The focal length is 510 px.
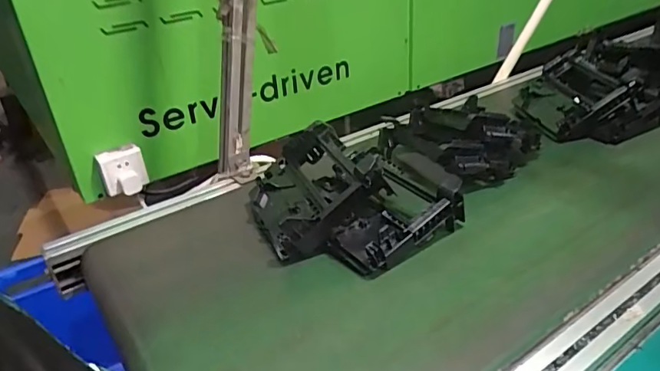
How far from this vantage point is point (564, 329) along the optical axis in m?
0.520

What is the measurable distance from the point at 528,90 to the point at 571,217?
1.261ft

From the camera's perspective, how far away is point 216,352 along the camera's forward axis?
0.553 meters

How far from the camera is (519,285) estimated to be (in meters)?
0.577

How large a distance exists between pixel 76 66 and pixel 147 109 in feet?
0.544

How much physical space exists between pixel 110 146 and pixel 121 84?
13.6cm

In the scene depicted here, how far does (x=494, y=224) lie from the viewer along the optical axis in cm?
69.8

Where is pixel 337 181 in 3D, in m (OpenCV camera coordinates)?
(0.011, -0.006, 0.755)

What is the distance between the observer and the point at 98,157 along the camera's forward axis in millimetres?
1077

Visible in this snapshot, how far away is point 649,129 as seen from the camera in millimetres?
909

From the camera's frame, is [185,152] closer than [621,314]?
No

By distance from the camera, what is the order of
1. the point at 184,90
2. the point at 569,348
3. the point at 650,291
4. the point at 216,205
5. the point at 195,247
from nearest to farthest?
the point at 569,348
the point at 650,291
the point at 195,247
the point at 216,205
the point at 184,90

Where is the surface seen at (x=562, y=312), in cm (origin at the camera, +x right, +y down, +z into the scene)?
(24.8, 13.5, 54.1)

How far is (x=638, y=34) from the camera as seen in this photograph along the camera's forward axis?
4.493ft

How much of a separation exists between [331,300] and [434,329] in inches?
5.16

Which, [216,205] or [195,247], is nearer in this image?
[195,247]

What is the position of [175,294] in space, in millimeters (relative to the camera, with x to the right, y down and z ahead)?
(-201, 142, 659)

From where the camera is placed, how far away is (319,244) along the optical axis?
26.48 inches

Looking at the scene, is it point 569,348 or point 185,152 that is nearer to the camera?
point 569,348

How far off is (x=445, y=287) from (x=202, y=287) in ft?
1.010

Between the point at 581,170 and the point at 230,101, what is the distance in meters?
0.581

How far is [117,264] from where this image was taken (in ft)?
2.370

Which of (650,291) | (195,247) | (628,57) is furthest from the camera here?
(628,57)
